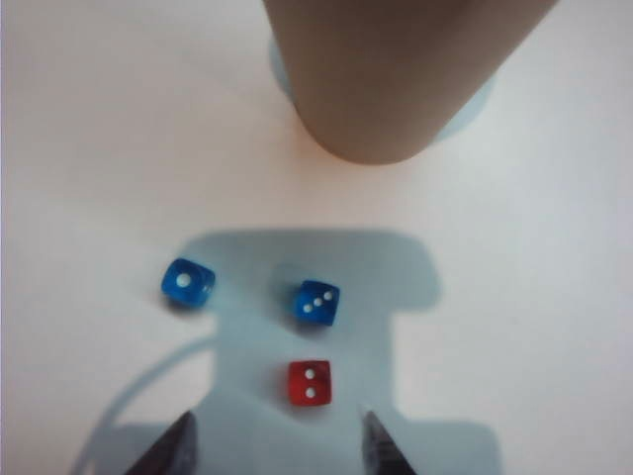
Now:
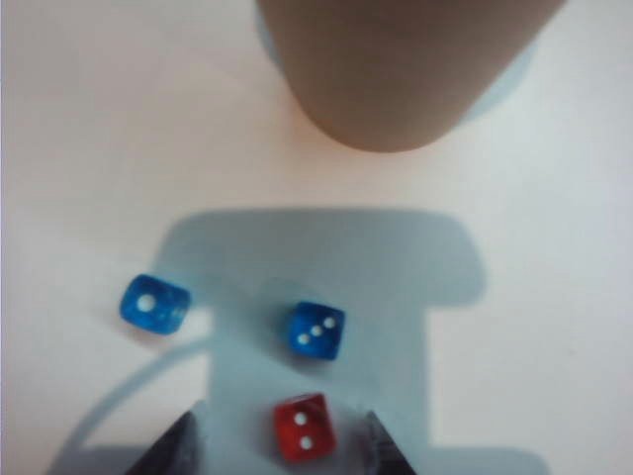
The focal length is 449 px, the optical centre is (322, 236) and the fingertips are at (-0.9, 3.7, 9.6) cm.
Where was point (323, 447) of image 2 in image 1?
[323, 399]
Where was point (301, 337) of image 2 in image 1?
[305, 307]
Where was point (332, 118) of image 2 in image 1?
[331, 137]
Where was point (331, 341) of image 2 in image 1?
[329, 312]
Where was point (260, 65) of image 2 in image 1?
[272, 92]
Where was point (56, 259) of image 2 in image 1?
[104, 247]
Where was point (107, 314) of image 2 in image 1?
[147, 291]
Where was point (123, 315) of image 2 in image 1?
[163, 289]
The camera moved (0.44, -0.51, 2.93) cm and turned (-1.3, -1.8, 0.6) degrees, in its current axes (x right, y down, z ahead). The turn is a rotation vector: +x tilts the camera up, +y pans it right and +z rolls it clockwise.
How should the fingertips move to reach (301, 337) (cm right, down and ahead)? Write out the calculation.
Match in image 1: (305, 307)
Lens distortion: small
Corrected for the turn = (305, 307) rotated by (1.3, 1.8, -0.6) degrees = (320, 297)
Shift in y = 297 - 337 = -40 px
Pixels from centre = 297 - 236 = 61 px
Depth = (focal length * move down - pixels from centre * move ahead) / shift = (449 * (-0.51) - 61 * 2.93) / (-40) = (-228.99 - 178.73) / (-40) = -407.72 / (-40) = 10.2 cm
Right of the camera = (x - centre x) * depth / focal length = (301 - 322) * 10.2 / 449 = -0.5 cm
Down from the camera = (y - centre y) * depth / focal length = (337 - 236) * 10.2 / 449 = 2.3 cm
Offset = (right, down, depth) - fingertips = (-0.5, 2.3, 10.2) - (-0.9, 3.7, 9.6) = (0.4, -1.4, 0.6) cm
Between the fingers? maybe
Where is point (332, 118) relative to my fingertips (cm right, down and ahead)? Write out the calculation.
Match in image 1: (331, 137)
Lens distortion: small
Corrected for the turn = (331, 137) rotated by (1.3, 1.8, -0.6) degrees = (344, 126)
Shift in x = 344 - 332 = 12 px
Pixels from centre = 344 - 322 = 22 px
Depth = (focal length * move right - pixels from centre * move ahead) / shift = (449 * 0.44 - 22 * 2.93) / 12 = (197.56 - 64.46) / 12 = 133.1 / 12 = 11.1 cm
Right of the camera = (x - centre x) * depth / focal length = (332 - 322) * 11.1 / 449 = 0.2 cm
Down from the camera = (y - centre y) * depth / focal length = (118 - 236) * 11.1 / 449 = -2.9 cm
Offset = (right, down, depth) - fingertips = (0.2, -2.9, 11.1) - (-0.9, 3.7, 9.6) = (1.1, -6.6, 1.5) cm
Between the fingers? no
